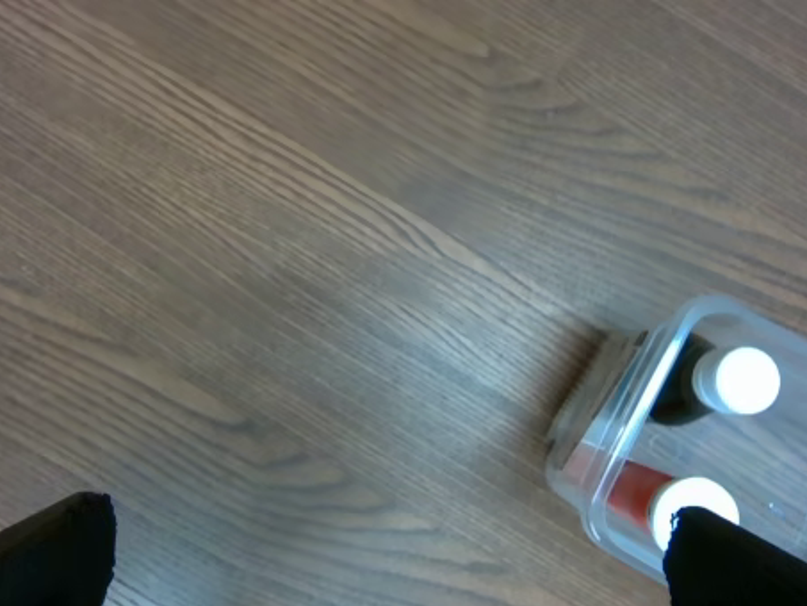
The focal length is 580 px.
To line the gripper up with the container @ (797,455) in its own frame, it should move 266mm right and 170mm down.
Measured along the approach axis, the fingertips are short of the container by 227mm.
